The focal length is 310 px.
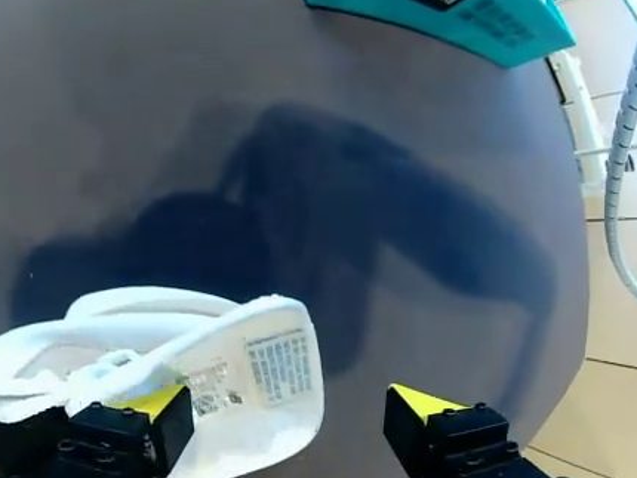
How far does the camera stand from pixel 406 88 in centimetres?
25.5

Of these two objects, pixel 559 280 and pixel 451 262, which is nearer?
pixel 451 262

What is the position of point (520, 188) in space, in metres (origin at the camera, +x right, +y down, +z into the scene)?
(0.266, -0.073, 0.345)

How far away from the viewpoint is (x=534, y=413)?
38.3cm

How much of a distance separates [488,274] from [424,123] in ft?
0.54

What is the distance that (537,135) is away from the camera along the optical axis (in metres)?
0.40

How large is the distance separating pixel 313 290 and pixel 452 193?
166 millimetres

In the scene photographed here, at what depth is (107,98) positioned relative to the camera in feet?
0.48

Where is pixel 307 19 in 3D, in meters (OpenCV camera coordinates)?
(-0.004, -0.183, 0.213)

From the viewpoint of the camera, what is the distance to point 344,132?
0.719 ft

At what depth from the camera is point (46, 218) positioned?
127 millimetres

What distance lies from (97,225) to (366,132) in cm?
19.5

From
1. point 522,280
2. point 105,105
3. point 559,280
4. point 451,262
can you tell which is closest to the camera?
point 105,105

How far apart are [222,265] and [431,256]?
17.0 cm

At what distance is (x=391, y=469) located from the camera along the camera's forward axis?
0.748 feet

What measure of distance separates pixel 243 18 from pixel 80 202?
6.81 inches

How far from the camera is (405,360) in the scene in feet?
0.77

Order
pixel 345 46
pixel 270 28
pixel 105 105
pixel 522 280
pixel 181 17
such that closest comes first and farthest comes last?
pixel 105 105, pixel 181 17, pixel 270 28, pixel 345 46, pixel 522 280

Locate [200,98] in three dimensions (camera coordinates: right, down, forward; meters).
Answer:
(-0.071, -0.091, 0.173)

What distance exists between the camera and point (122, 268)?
148 millimetres

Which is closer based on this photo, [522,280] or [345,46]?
[345,46]

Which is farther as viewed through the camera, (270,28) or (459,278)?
(459,278)

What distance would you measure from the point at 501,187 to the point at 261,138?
0.921ft
